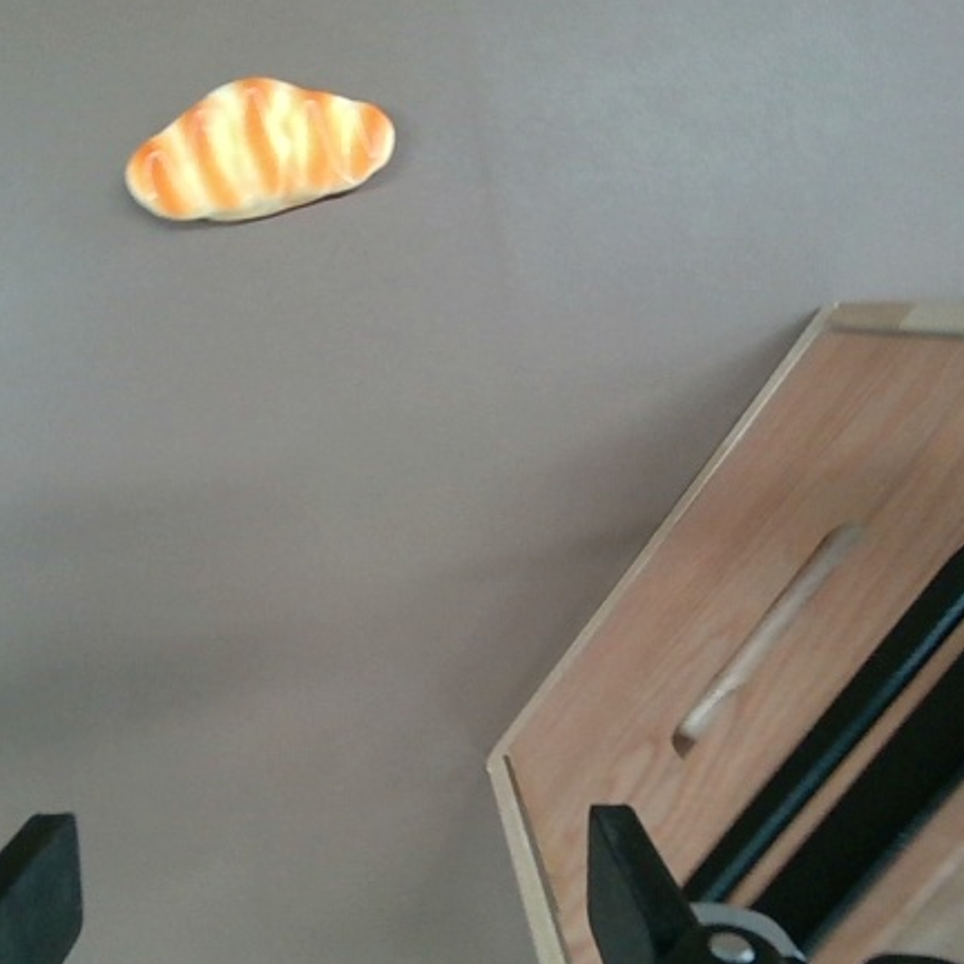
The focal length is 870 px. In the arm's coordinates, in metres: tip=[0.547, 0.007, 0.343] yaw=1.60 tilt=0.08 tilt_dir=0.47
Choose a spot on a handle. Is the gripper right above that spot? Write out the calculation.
Handle: at (922, 706)
Where the gripper would land: (347, 459)
Gap right in the picture ~ 0.179 m
Gap up in the picture ~ -0.035 m
Picture right, in the arm's axes = (cos(yaw), sin(yaw)) = (cos(1.60), sin(1.60)) = (-0.029, 1.000)
Picture up, in the arm's axes = (-sin(yaw), cos(yaw)) = (-1.000, -0.029)
Move = gap right * picture right + gap up * picture up = 0.179 * (-0.029, 1.000) + (-0.035) * (-1.000, -0.029) = (0.030, 0.180) m
Target = tip + move = (0.547, 0.007) + (0.030, 0.180) = (0.577, 0.187) m
Length of the move = sqrt(0.030**2 + 0.180**2) = 0.182 m
Lined up (within 0.02 m)? 0.182 >= 0.02, so no
